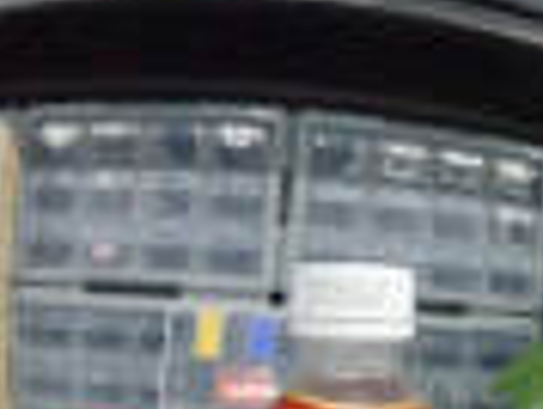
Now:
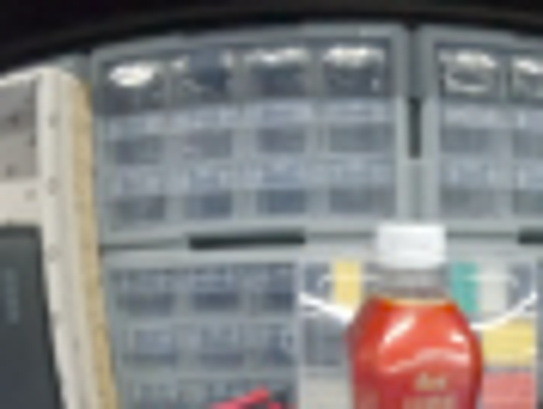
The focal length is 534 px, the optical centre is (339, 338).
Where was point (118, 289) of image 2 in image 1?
[22, 320]
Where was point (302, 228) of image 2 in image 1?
[179, 283]
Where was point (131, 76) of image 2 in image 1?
[56, 134]
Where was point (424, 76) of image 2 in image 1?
[298, 155]
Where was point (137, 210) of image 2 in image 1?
[46, 252]
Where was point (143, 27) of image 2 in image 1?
[71, 92]
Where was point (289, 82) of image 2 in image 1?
[183, 153]
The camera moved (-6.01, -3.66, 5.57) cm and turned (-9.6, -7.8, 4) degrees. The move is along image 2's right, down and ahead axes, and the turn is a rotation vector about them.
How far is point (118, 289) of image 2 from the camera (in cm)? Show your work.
Same point in image 1: (22, 320)
Lens distortion: too large to triangulate
Estimated depth: about 45.1 cm
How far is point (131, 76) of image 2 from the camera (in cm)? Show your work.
Same point in image 1: (56, 134)
Lens distortion: too large to triangulate
Estimated depth: about 39.5 cm
